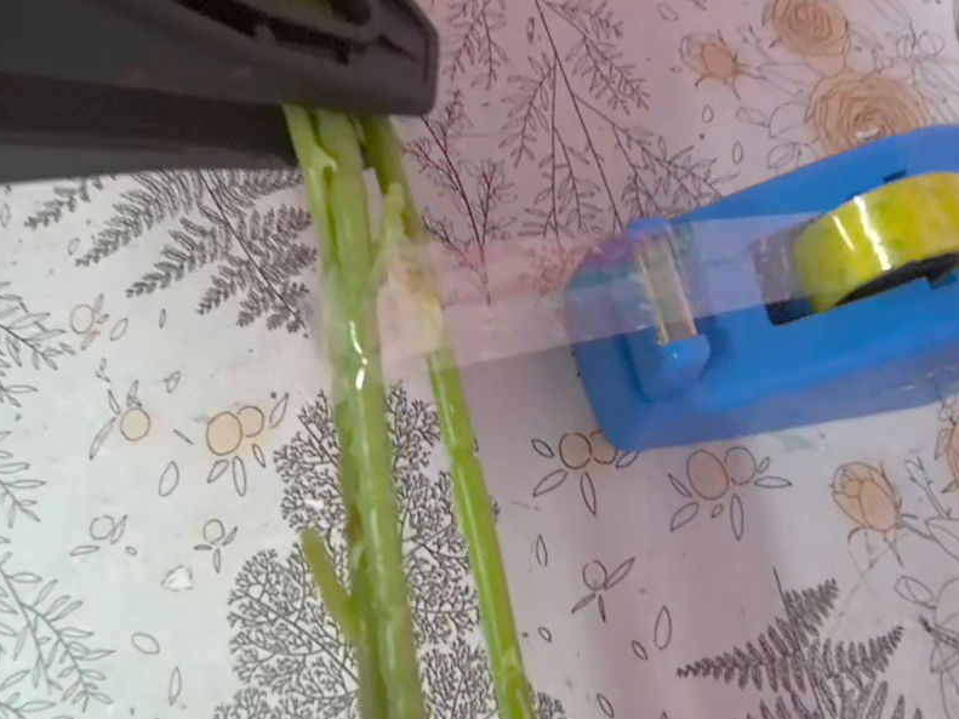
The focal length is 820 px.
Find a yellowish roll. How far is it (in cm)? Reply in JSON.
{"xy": [906, 229], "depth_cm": 18.8}
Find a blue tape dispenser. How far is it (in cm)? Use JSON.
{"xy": [842, 290], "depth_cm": 19.6}
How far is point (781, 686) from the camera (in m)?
0.210
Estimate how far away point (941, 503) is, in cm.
22.8
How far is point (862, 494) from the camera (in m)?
0.228
